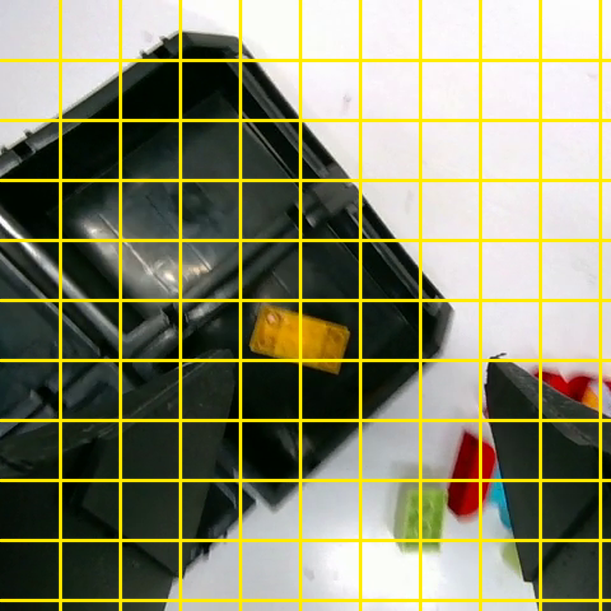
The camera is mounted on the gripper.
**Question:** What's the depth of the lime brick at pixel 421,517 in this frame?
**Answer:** 38 centimeters.

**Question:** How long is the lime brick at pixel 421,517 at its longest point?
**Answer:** 5 centimeters.

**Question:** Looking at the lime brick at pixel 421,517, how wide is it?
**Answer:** 4 centimeters.

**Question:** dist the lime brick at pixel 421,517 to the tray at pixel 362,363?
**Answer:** 13 centimeters.

